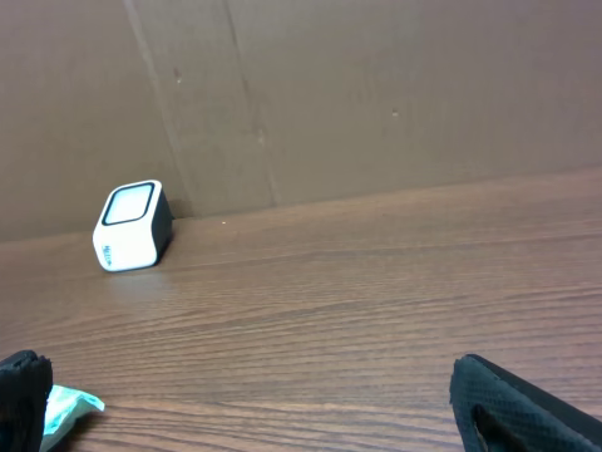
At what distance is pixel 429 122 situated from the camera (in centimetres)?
56.9

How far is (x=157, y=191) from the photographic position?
0.582m

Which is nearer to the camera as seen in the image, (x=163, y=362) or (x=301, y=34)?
(x=163, y=362)

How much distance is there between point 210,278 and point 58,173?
0.419 m

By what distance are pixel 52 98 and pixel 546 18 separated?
0.705 m

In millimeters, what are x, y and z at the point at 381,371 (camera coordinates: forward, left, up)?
(324, -62, -113)

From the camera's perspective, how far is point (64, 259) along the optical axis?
2.069 ft

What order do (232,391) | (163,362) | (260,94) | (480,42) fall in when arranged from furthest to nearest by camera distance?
(260,94)
(480,42)
(163,362)
(232,391)

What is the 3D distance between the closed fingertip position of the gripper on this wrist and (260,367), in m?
0.270

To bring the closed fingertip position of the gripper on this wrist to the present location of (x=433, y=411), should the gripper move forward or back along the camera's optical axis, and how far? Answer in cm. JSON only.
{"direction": "forward", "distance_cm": 19.2}

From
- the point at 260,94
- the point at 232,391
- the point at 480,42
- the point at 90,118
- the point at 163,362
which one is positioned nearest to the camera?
the point at 232,391

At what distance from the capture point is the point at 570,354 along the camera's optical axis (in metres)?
0.311

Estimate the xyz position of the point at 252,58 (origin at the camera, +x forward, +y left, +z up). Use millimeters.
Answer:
(557, 68, 232)

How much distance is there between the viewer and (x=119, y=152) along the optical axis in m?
0.656

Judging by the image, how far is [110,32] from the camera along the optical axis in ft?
1.845

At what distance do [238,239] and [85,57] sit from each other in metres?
0.365

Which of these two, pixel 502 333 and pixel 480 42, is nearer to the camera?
pixel 502 333

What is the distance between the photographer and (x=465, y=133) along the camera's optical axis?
57.1 cm

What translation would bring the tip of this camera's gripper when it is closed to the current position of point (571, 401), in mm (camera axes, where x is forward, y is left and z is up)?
(184, -182, -78)

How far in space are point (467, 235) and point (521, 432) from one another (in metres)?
0.427

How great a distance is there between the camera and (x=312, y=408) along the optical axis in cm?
30.4

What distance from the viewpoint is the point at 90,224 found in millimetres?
740

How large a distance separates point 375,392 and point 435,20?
1.437 feet

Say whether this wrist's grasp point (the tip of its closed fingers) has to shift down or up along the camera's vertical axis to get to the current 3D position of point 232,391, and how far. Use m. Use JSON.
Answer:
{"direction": "down", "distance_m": 0.101}

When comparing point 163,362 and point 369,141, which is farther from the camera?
point 369,141

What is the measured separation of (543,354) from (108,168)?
2.146ft

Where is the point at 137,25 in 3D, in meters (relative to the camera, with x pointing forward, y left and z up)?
(0.553, 0.233, 0.285)
